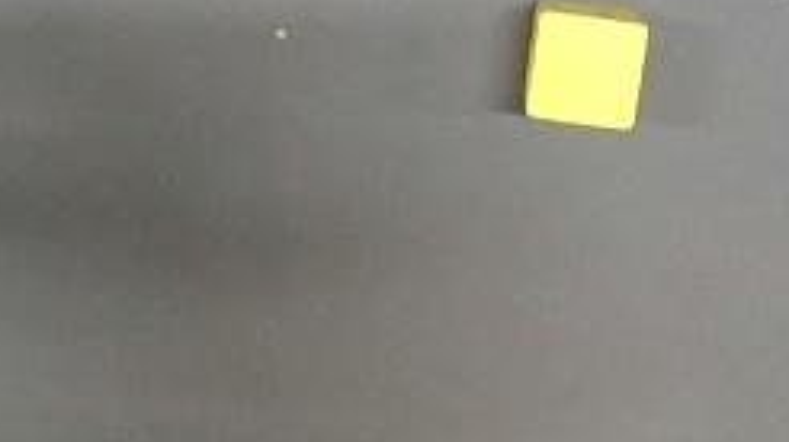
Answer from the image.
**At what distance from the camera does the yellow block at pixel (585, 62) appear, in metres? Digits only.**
0.563

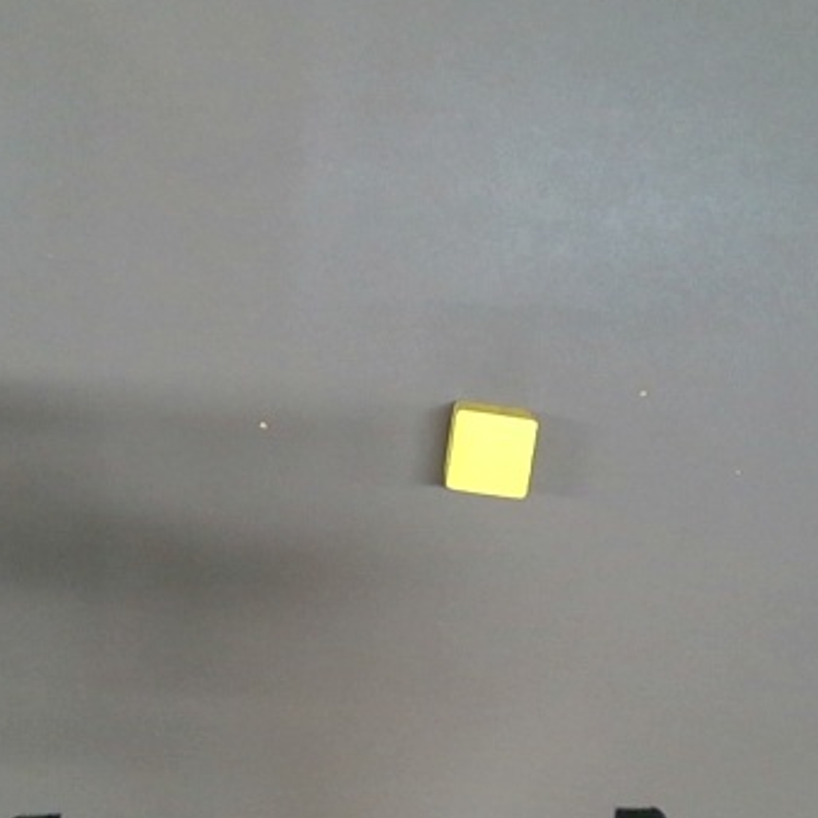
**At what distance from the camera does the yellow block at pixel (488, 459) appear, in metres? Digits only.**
0.571

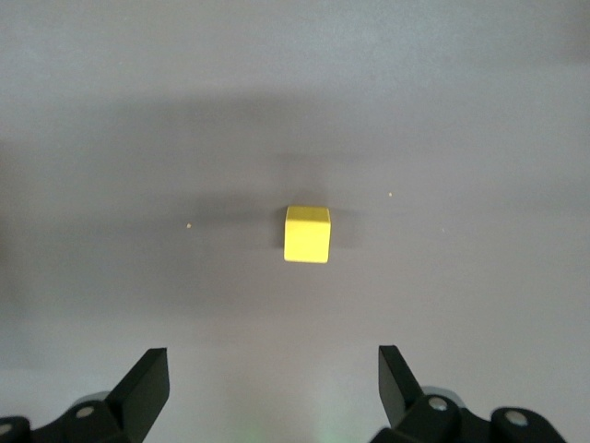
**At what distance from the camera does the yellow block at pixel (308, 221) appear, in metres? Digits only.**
0.389

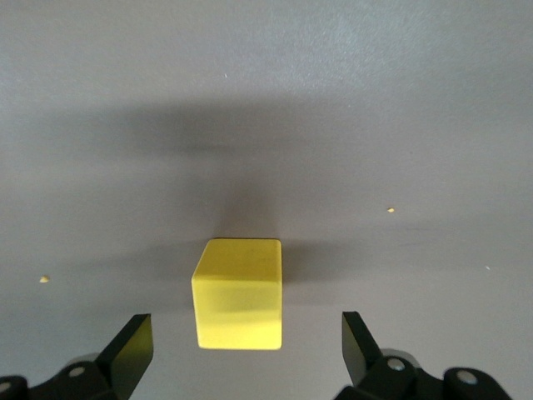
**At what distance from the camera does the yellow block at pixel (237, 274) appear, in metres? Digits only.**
0.182

